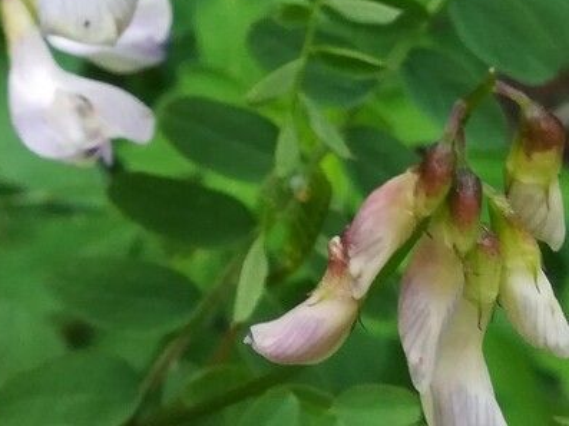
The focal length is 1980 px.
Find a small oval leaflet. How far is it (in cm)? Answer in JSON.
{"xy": [181, 210], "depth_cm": 19.1}
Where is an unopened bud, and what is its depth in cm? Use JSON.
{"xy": [528, 286], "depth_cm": 16.1}
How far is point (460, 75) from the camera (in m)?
0.19
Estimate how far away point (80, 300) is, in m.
0.19
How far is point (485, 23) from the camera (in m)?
0.20
